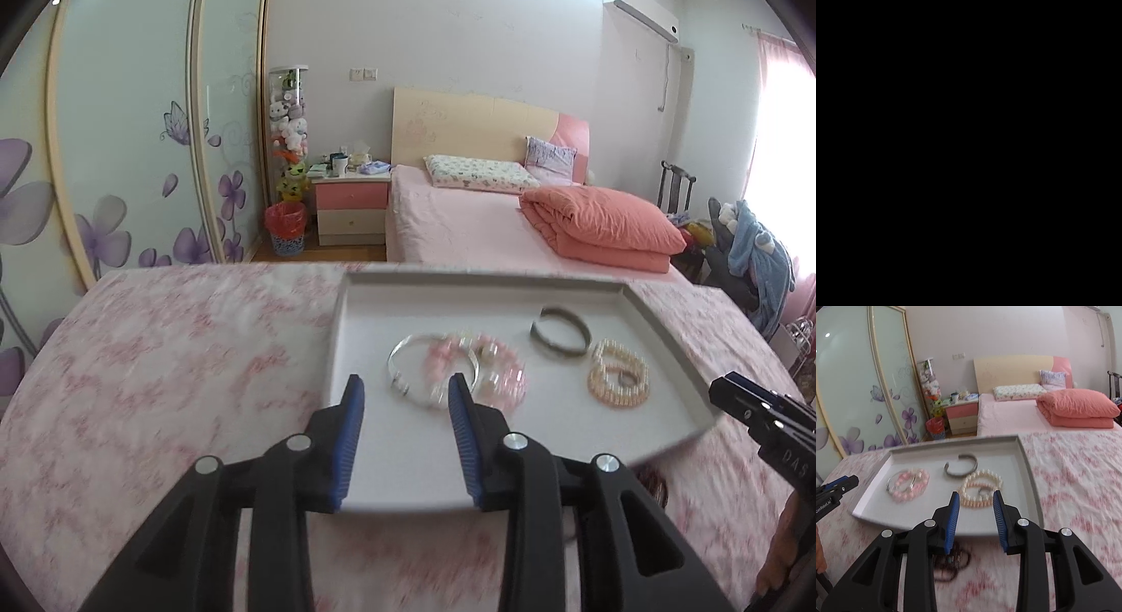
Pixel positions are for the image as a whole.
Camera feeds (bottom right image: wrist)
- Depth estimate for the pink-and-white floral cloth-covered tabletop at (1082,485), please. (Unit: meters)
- about 0.187 meters
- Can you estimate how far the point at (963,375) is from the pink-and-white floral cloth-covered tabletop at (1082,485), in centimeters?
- about 212.6 centimeters
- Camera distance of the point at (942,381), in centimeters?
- about 195.0 centimeters
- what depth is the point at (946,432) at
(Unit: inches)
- about 84.1 inches
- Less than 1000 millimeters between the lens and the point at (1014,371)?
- no
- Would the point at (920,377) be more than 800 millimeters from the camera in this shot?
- yes
